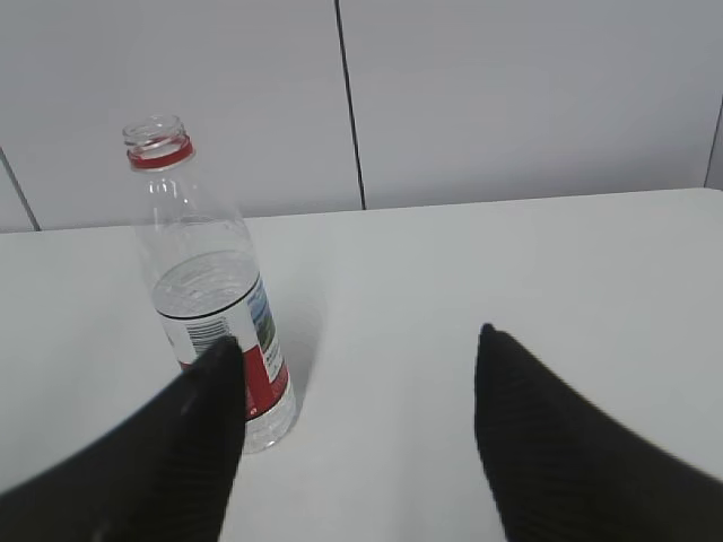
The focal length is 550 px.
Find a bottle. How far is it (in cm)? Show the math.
Location: (209, 294)
Opposite edges: (152, 298), (259, 269)
Size in the image = sqrt((259 - 152)^2 + (298 - 269)^2) = 111 px
Physical size ≈ 6.2 cm
Distance = focal length * physical size / size in the image = 550 * 6.2 / 111 = 30.7 cm
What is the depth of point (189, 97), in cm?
59.7
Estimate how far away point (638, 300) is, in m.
0.442
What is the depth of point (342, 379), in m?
0.419
